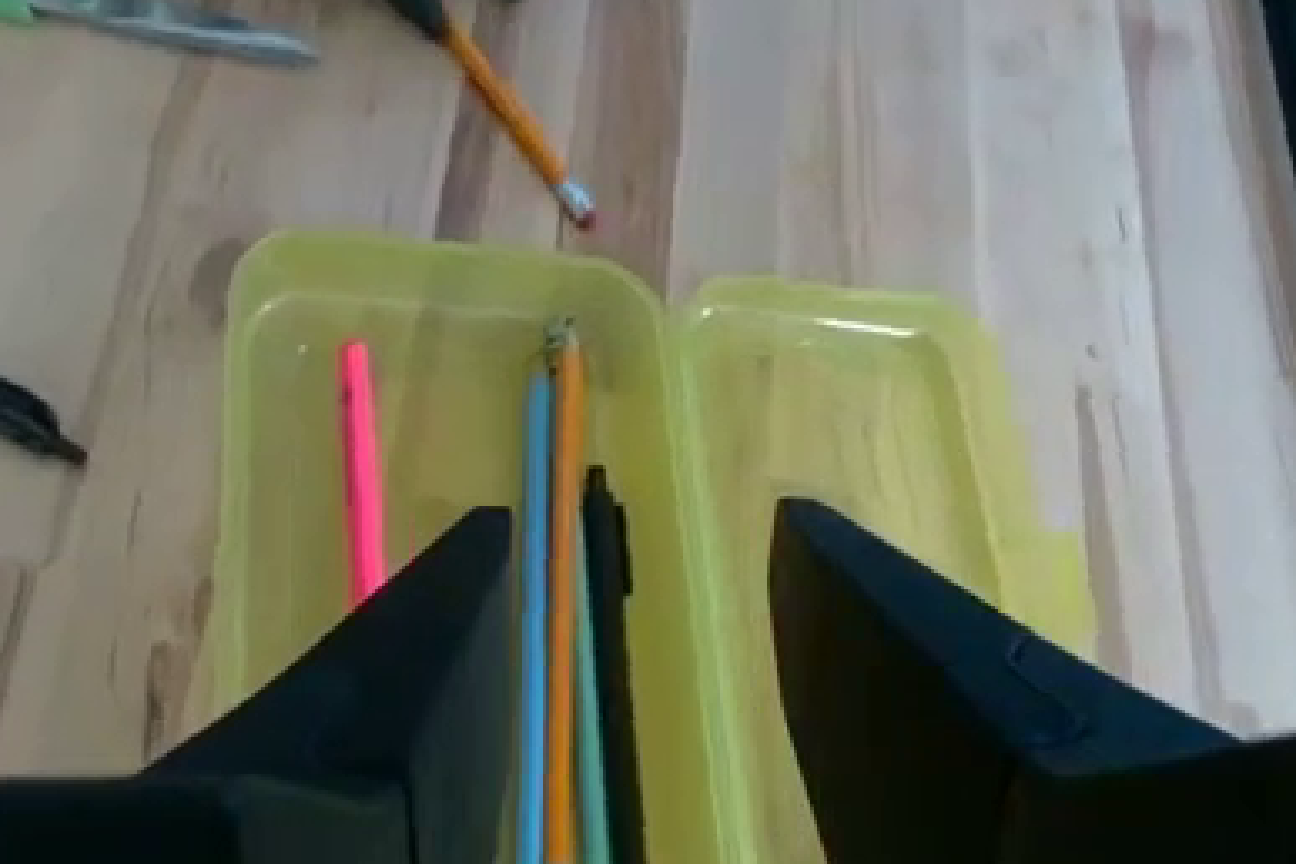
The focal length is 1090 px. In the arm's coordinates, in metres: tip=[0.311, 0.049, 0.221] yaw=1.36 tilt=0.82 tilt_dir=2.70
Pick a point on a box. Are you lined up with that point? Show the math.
Box: pixel (447, 426)
Spot straight below the gripper: (377, 745)
Gap right in the picture: about 0.016 m
Gap up in the picture: about 0.098 m
Picture right, in the arm's axes = (cos(yaw), sin(yaw)) = (cos(1.36), sin(1.36)) = (0.209, 0.978)
Picture up, in the arm's axes = (-sin(yaw), cos(yaw)) = (-0.978, 0.209)
Move = gap right * picture right + gap up * picture up = 0.016 * (0.209, 0.978) + 0.098 * (-0.978, 0.209) = (-0.092, 0.036) m
Target = tip + move = (0.311, 0.049) + (-0.092, 0.036) = (0.219, 0.085) m
Length of the move = sqrt((-0.092)^2 + 0.036^2) = 0.099 m
Lined up (within 0.02 m)? 0.099 >= 0.02, so no
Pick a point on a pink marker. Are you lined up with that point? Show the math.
Pink marker: pixel (356, 480)
Spot straight below the gripper: (377, 745)
Gap right in the picture: about -0.013 m
Gap up in the picture: about 0.074 m
Picture right, in the arm's axes = (cos(yaw), sin(yaw)) = (cos(1.36), sin(1.36)) = (0.209, 0.978)
Picture up, in the arm's axes = (-sin(yaw), cos(yaw)) = (-0.978, 0.209)
Move = gap right * picture right + gap up * picture up = -0.013 * (0.209, 0.978) + 0.074 * (-0.978, 0.209) = (-0.075, 0.003) m
Target = tip + move = (0.311, 0.049) + (-0.075, 0.003) = (0.236, 0.052) m
Length of the move = sqrt((-0.075)^2 + 0.003^2) = 0.075 m
Lined up (within 0.02 m)? 0.075 >= 0.02, so no
